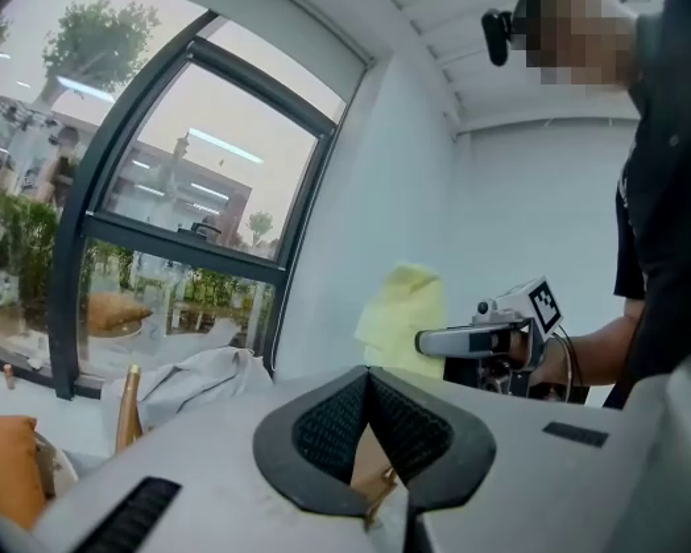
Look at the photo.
### What's the depth of the cloth at (401, 318) in this frame?
roughly 19.8 cm

### Need depth of pixel (219, 380) from the camera.
roughly 63.8 cm

### Depth to pixel (369, 185), please.
roughly 82.6 cm

### Is pixel (470, 376) located more distant from the camera compared to pixel (322, 285)?
no

### distance camera pixel (334, 112)
roughly 95.0 cm

### Tell me how far it is between the cloth at (401, 318) and pixel (323, 148).
roughly 104.3 cm

### How far is pixel (323, 148) from where the picture was taken?
roughly 93.7 cm

